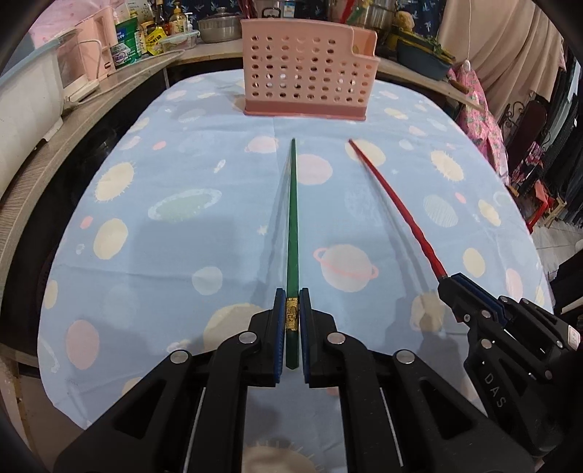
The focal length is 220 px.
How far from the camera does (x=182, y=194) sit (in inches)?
7.83

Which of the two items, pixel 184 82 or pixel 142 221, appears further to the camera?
pixel 184 82

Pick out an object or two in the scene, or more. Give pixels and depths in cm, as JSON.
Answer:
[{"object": "green chopstick", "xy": [292, 218], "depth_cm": 17.1}, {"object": "pink utensil holder", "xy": [310, 69], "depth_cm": 22.9}]

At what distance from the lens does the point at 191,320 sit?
140 millimetres

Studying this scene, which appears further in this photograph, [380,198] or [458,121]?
[458,121]

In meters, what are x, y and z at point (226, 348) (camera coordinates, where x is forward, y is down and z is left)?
(0.068, 0.039, 0.023)

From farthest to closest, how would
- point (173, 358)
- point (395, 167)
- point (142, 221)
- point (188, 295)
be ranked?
point (395, 167) > point (142, 221) > point (188, 295) > point (173, 358)

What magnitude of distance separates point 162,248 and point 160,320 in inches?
2.45

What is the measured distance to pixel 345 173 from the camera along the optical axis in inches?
8.95

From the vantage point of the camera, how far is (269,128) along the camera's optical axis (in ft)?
0.866

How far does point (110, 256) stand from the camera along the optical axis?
15.7 centimetres

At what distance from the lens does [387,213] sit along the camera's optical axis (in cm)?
20.2

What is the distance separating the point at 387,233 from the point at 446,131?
0.335m

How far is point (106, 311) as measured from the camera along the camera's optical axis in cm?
13.1

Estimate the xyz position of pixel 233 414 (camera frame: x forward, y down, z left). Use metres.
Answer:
(0.040, 0.044, 0.015)

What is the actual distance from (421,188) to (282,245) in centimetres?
17.8

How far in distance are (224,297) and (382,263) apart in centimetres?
12.7

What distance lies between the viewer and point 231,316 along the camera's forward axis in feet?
0.475
